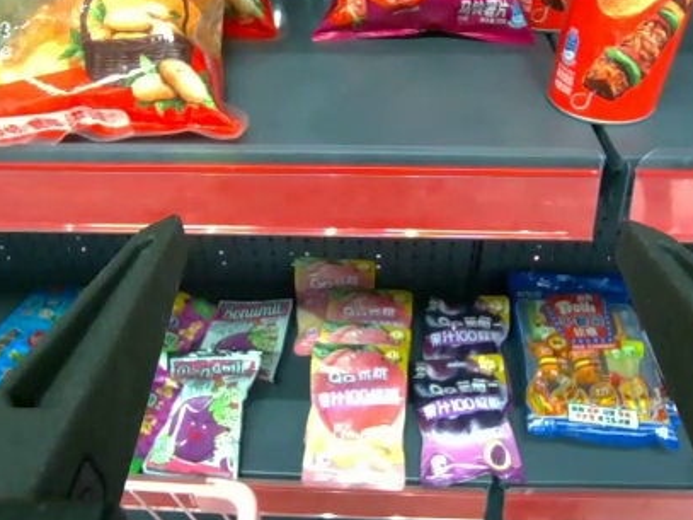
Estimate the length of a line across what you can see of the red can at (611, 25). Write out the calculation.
Actual size: about 6.1 cm
Opposite edges: (568, 17), (680, 40)
Size in the image = sqrt((680 - 568)^2 + (40 - 17)^2) = 114 px
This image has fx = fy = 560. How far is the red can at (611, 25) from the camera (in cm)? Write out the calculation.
Distance from the camera = focal length * actual size / size in the image = 560 * 6.1 / 114 = 30.0 cm
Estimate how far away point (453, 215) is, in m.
0.31
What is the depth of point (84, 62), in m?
0.32
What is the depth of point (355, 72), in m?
0.39
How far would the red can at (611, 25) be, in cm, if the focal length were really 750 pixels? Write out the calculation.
Distance from the camera = focal length * actual size / size in the image = 750 * 6.1 / 114 = 40.1 cm
